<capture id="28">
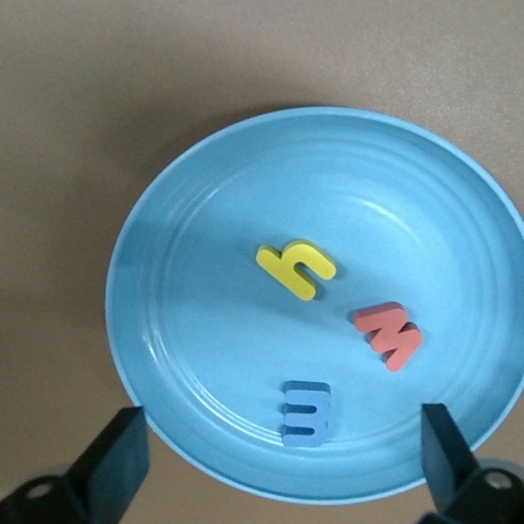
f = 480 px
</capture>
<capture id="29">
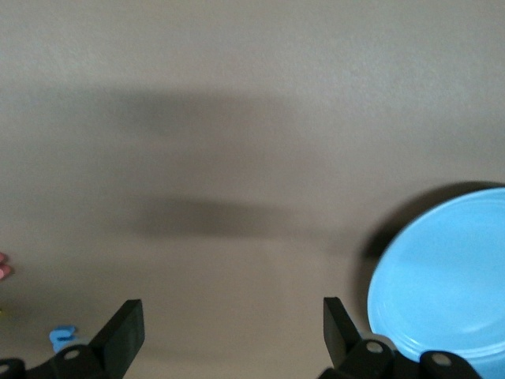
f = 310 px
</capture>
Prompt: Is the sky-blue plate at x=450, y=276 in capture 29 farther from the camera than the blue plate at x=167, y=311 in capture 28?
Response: yes

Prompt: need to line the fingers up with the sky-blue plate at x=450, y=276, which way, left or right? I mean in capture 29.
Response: right

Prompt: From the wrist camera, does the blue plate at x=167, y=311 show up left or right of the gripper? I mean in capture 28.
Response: left

